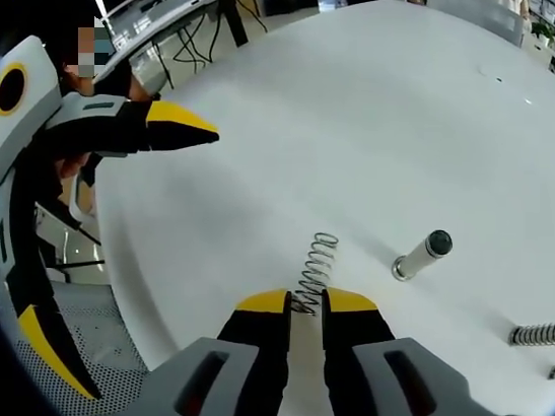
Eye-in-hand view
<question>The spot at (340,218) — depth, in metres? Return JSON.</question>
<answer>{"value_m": 0.14}</answer>
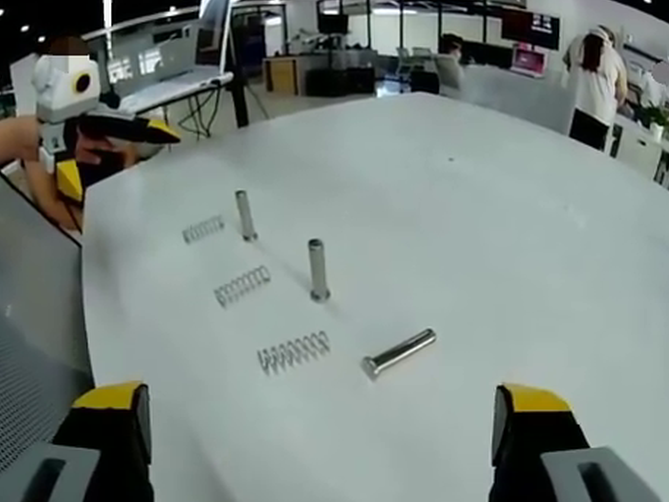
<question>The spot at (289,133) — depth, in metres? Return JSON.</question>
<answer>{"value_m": 0.66}</answer>
